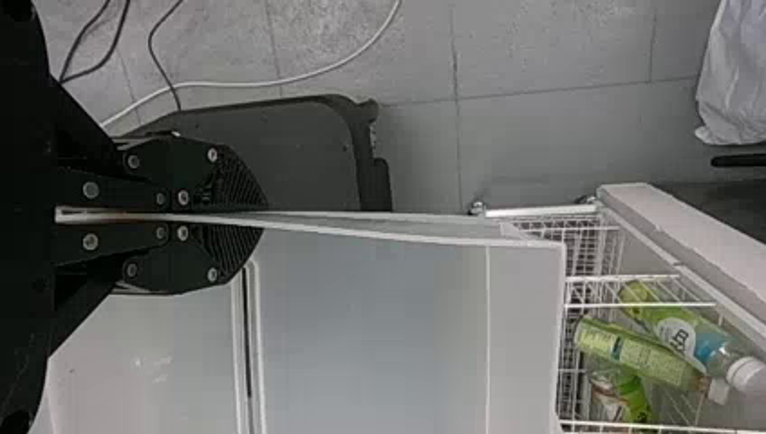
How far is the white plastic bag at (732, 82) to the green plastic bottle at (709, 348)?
~543 mm

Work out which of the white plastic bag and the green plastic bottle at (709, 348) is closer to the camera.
the green plastic bottle

